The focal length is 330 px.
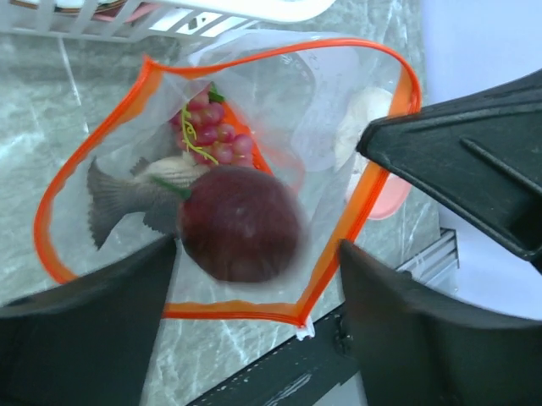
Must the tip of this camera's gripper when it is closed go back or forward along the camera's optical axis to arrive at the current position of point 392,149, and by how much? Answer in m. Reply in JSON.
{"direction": "back", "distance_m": 0.024}

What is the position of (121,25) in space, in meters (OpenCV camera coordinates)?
(-0.113, -0.137, 0.250)

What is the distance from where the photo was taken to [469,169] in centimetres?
12.5

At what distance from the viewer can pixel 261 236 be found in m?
0.158

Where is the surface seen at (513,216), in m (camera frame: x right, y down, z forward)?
(0.096, 0.005, 0.129)

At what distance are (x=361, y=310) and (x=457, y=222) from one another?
71.4 centimetres

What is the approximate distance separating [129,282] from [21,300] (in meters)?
0.027

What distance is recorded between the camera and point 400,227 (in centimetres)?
60.1

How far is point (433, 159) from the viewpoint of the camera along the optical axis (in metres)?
0.125

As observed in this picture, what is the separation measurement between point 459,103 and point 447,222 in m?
0.687

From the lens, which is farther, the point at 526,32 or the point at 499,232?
the point at 526,32

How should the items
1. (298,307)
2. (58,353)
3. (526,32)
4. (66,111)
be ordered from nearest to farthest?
(58,353) → (298,307) → (66,111) → (526,32)

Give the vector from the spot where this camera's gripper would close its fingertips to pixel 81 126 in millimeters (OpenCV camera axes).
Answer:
(-162, -88, 143)

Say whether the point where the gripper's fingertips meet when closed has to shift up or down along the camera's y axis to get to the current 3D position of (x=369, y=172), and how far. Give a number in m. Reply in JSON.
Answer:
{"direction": "up", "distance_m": 0.031}

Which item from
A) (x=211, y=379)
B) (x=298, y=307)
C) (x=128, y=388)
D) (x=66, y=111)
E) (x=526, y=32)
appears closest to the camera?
(x=128, y=388)

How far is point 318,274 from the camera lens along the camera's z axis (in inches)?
6.59

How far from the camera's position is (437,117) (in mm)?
119

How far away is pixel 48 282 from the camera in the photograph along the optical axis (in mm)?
285

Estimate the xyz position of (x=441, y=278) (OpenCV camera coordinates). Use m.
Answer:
(0.367, 0.157, 0.702)

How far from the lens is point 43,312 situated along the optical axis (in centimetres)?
6.4

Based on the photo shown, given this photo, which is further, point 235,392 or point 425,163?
point 235,392

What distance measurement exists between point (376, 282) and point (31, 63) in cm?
31.7

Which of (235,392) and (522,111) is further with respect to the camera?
(235,392)

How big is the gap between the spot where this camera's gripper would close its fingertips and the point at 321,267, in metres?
0.038

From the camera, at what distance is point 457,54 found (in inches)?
24.11

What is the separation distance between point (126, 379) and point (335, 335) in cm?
45.6
